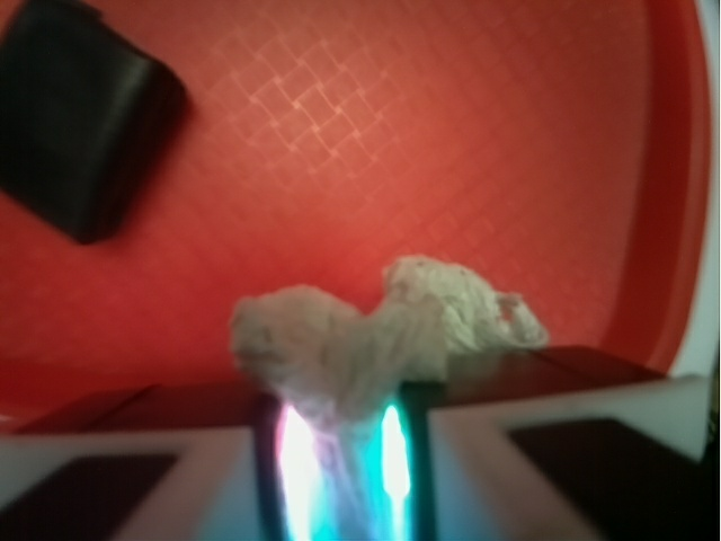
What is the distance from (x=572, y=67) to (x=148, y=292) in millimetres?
147

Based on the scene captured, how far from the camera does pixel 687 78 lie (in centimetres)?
10.6

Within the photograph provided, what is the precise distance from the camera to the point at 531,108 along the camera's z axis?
111mm

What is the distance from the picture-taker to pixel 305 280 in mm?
111

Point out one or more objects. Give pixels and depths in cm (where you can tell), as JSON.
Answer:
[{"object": "red tray", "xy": [451, 145], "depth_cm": 11.0}, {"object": "white paper", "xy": [373, 334]}]

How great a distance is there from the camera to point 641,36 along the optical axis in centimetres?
11.1

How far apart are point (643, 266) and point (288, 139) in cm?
12.5

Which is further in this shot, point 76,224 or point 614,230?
point 614,230

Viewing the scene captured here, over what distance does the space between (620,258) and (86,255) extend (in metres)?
0.171

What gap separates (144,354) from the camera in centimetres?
10.9

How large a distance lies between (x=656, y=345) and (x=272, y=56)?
6.04 inches

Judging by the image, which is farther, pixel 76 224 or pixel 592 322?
pixel 592 322

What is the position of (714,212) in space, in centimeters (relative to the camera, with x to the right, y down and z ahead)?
(14.3, -2.4, 12.7)

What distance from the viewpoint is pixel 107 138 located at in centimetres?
8.0

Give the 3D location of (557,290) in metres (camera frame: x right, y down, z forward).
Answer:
(0.072, 0.005, 0.121)

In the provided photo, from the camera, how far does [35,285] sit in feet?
0.337

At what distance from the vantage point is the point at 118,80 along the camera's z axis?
0.077 metres
